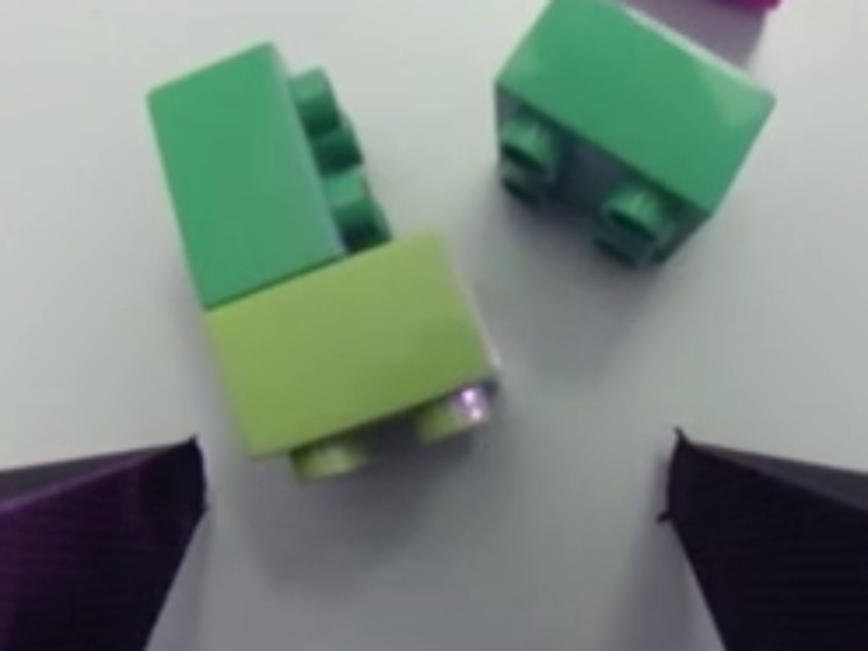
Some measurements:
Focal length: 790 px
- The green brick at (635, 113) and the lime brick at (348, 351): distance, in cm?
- ~4.4 cm
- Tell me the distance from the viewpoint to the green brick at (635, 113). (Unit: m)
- About 0.093 m.
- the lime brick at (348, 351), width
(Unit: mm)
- Around 20 mm, I'd say.
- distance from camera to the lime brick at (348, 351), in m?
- I'd estimate 0.090 m.
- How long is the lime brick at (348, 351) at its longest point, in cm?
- About 3.0 cm, I think.
